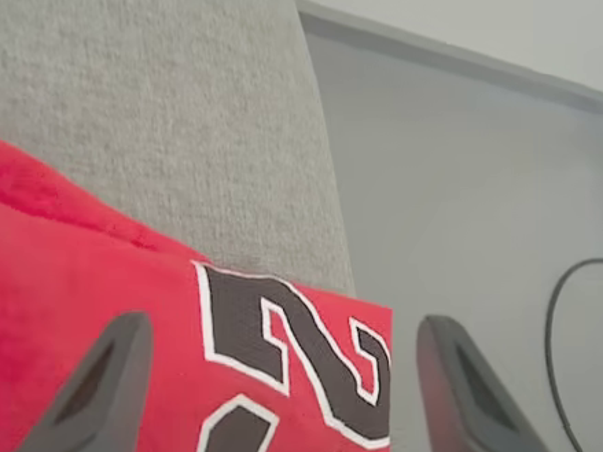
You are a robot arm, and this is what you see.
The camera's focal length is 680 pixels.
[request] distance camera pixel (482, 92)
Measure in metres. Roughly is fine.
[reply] About 0.85 m
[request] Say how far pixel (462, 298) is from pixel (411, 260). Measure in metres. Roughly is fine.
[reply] About 0.07 m
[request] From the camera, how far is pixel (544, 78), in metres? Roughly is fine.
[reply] About 0.92 m
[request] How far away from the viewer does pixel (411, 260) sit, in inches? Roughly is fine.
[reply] About 27 in
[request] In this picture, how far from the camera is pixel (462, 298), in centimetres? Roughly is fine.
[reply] About 70 cm
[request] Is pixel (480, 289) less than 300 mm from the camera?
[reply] No
